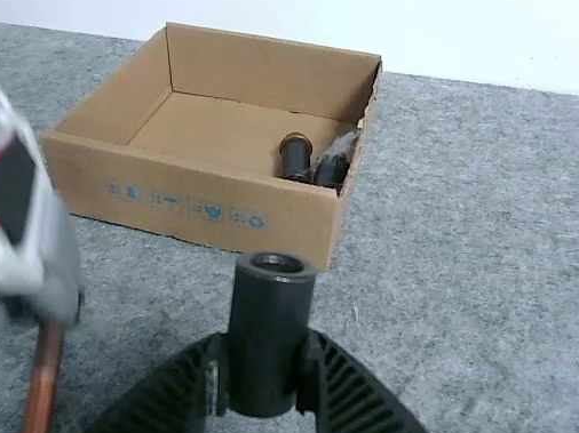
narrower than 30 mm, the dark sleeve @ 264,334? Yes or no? Yes
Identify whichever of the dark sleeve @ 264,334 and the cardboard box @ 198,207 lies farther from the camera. The cardboard box
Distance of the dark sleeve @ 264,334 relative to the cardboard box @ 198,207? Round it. About 16 cm
